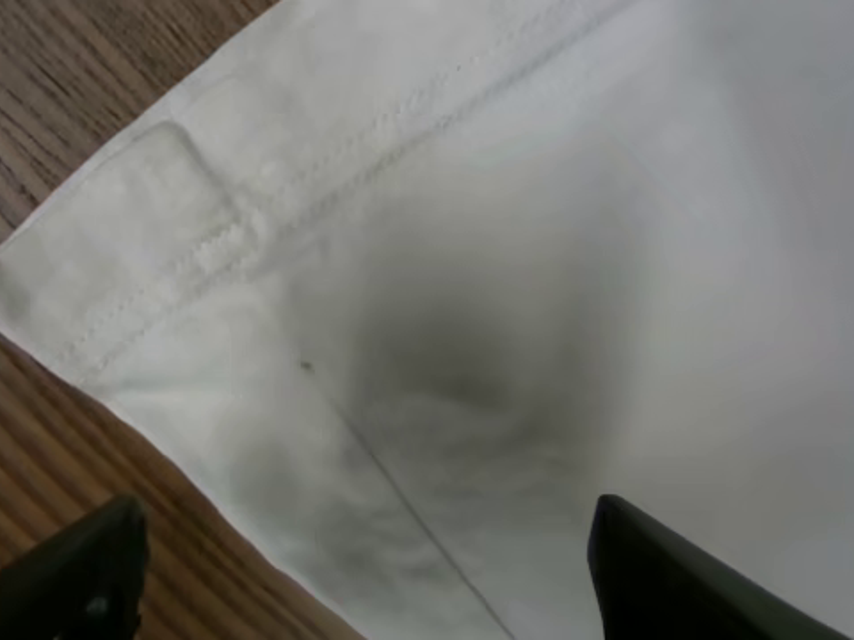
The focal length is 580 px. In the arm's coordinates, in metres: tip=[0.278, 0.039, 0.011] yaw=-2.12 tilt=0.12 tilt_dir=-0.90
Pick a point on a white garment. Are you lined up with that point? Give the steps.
White garment: pixel (488, 265)
Spot straight below the gripper: (362, 441)
Error right in the picture ~ 0.024 m
Error up in the picture ~ 0.038 m
Picture right, in the arm's axes = (cos(yaw), sin(yaw)) = (cos(-2.12), sin(-2.12)) = (-0.522, -0.853)
Picture up, in the arm's axes = (-sin(yaw), cos(yaw)) = (0.853, -0.522)
Move = error right * picture right + error up * picture up = 0.024 * (-0.522, -0.853) + 0.038 * (0.853, -0.522) = (0.020, -0.040) m
Goal = tip + move = (0.278, 0.039) + (0.020, -0.040) = (0.298, -0.001) m
Length of the move = sqrt(0.020**2 + (-0.040)**2) = 0.045 m
Lined up (within 0.02 m)? 0.045 >= 0.02, so no
